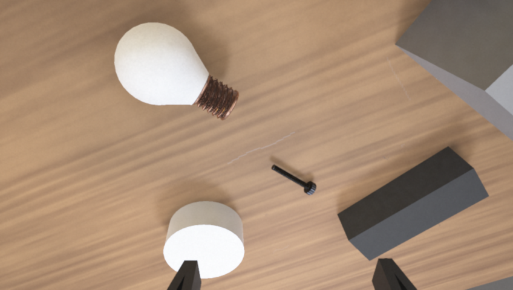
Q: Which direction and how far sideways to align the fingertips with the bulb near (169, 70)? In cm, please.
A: left: 4.1 cm
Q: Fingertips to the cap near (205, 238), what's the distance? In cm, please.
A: approximately 5.6 cm
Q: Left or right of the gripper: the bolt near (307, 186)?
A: right
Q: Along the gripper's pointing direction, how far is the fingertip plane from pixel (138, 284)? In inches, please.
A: approximately 1.9 in
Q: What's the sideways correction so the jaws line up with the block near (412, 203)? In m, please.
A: right: 0.067 m
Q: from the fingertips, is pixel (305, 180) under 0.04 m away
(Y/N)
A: N
